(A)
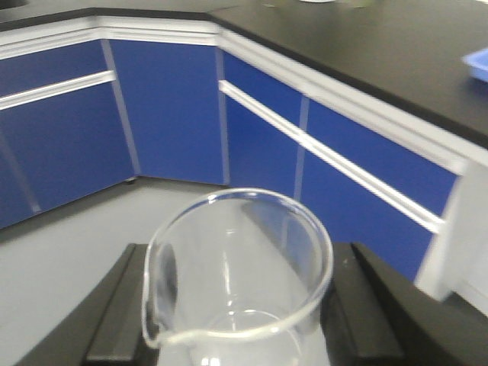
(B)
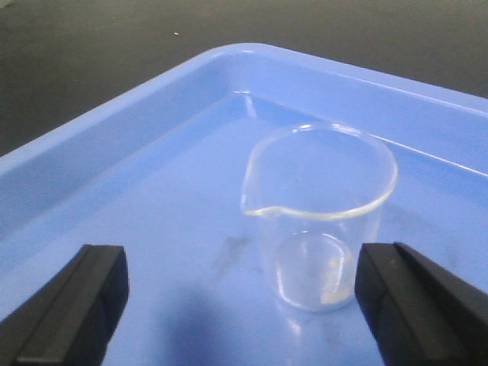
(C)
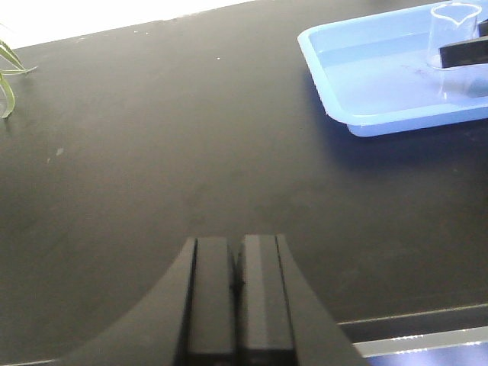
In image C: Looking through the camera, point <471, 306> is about 21.9 centimetres away.
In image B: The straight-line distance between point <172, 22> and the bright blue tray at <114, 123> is 27.6 centimetres.
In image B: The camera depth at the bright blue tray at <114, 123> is 22.4 centimetres.
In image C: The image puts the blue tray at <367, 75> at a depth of 44.6 centimetres.
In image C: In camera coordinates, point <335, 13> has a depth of 64.4 centimetres.
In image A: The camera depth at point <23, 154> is 126.6 centimetres.
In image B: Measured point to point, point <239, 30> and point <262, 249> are 30.0 centimetres apart.
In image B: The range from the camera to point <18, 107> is 32.4 centimetres.
